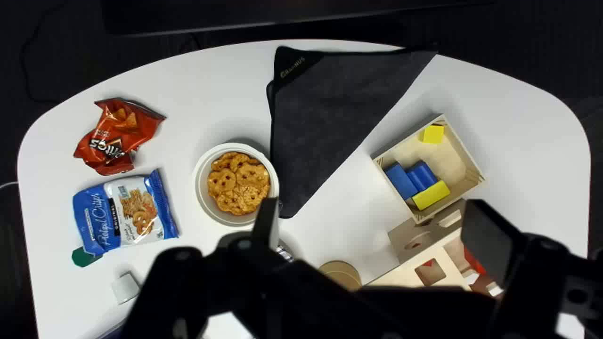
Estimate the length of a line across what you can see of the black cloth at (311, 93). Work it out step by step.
Physical size ≈ 20.8 cm
Edges: (274, 61), (363, 139)
Size in the image = √((363 − 274)² + (139 − 61)²) = 118 px
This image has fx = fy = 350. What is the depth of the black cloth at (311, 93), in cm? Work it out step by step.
Depth = focal length × physical size ÷ size in the image = 350 × 20.8 ÷ 118 = 61.7 cm
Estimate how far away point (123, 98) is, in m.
0.650
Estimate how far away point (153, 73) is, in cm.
63.8
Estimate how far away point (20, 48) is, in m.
1.461
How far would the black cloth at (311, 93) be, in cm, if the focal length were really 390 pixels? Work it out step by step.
Depth = focal length × physical size ÷ size in the image = 390 × 20.8 ÷ 118 = 68.7 cm
